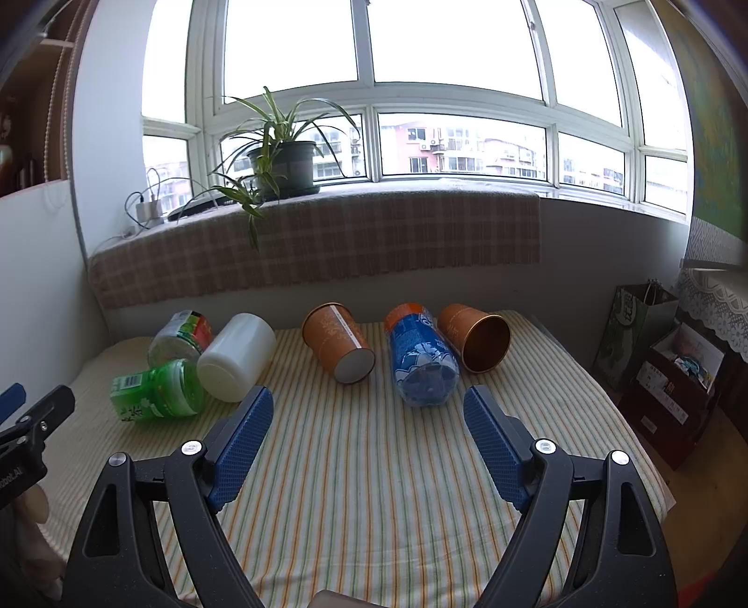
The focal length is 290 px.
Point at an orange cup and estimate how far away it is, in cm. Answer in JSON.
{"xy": [331, 332], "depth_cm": 32.7}
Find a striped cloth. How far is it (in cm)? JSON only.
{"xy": [372, 499], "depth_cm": 19.7}
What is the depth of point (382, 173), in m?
1.108
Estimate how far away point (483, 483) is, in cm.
19.7
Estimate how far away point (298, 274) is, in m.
0.461
